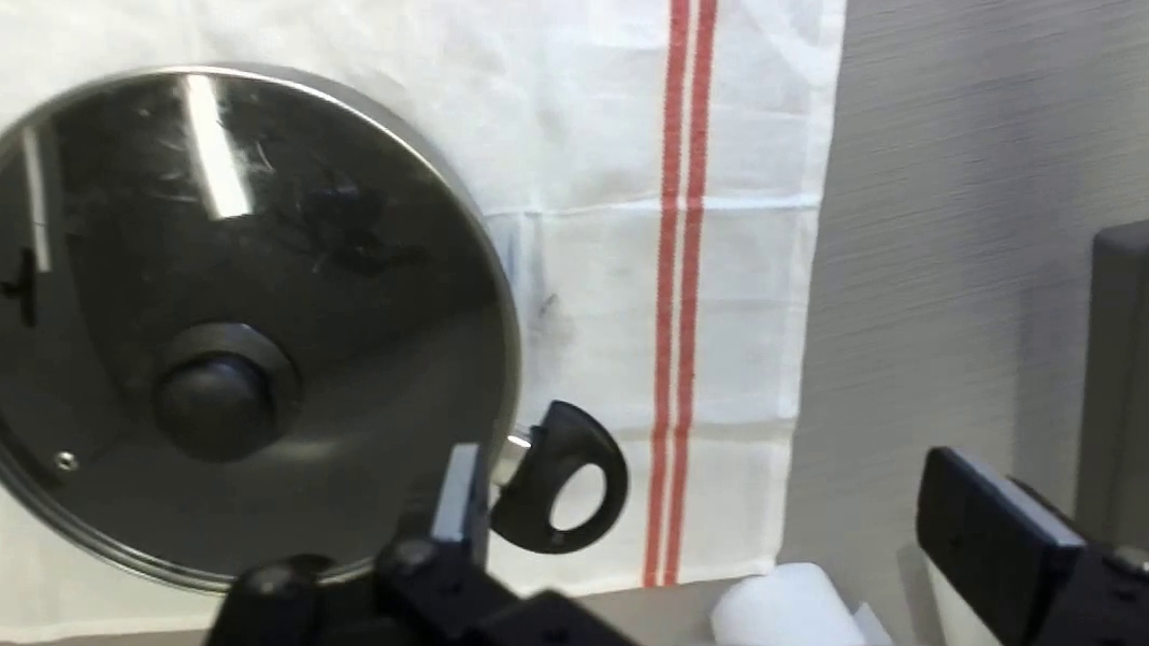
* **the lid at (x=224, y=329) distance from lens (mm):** 319
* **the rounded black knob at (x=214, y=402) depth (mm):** 303
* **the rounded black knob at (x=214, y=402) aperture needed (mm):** 44
